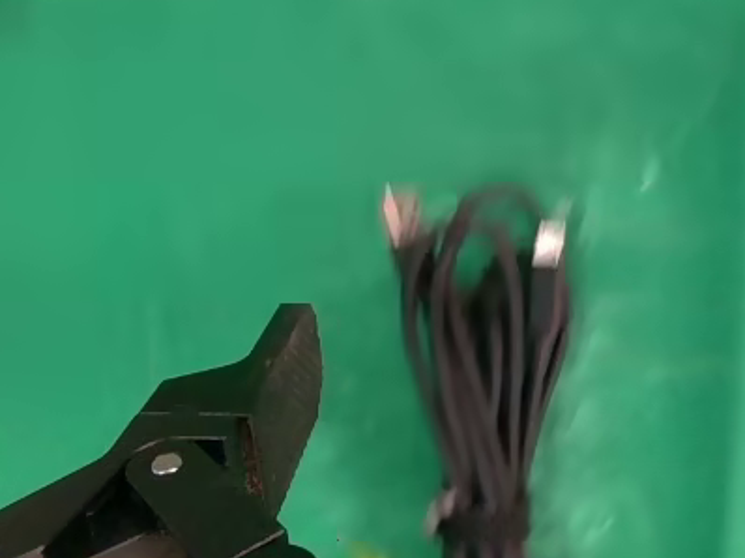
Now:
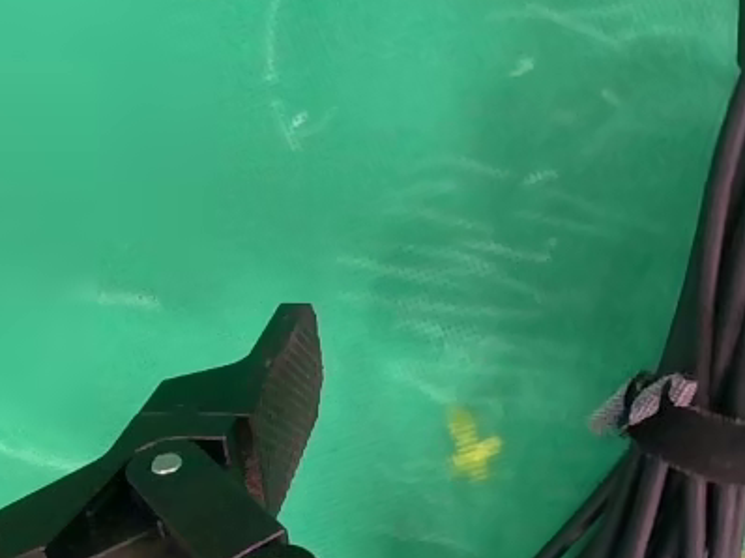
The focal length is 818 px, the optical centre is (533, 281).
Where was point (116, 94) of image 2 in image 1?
[90, 415]
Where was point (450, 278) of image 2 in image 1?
[324, 465]
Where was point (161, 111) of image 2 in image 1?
[119, 417]
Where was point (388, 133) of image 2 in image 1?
hidden
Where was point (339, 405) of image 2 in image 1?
out of view
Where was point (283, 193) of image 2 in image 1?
hidden
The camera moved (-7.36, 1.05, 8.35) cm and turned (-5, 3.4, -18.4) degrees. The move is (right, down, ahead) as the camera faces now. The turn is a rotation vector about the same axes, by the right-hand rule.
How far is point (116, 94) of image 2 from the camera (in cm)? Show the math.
In image 1: (90, 415)
Lens distortion: small
With the camera's turn undone = (90, 415) rotated by (5, -3.4, 18.4) degrees = (18, 188)
Disparity in x = 18 - 116 = -98 px
Pixels from centre = 18 - 533 = -515 px
Depth = (focal length × move right - pixels from centre × move ahead) / disparity = (818 × (-7.36) - (-515) × 8.35) / (-98) = (-6020.48 - (-4300.25)) / (-98) = -1720.23 / (-98) = 17.6 cm
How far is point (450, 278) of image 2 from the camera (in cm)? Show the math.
In image 1: (324, 465)
Lens distortion: small
With the camera's turn undone = (324, 465) rotated by (5, -3.4, 18.4) degrees = (238, 312)
Disparity in x = 238 - 450 = -212 px
Pixels from centre = 238 - 533 = -295 px
Depth = (focal length × move right - pixels from centre × move ahead) / disparity = (818 × (-7.36) - (-295) × 8.35) / (-212) = (-6020.48 - (-2463.25)) / (-212) = -3557.23 / (-212) = 16.8 cm
